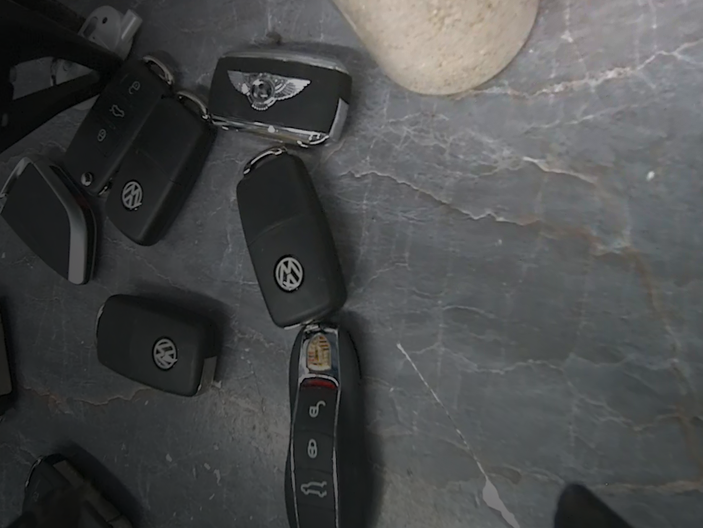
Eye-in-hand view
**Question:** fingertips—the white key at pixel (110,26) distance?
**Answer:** The white key at pixel (110,26) is 23.8 cm away.

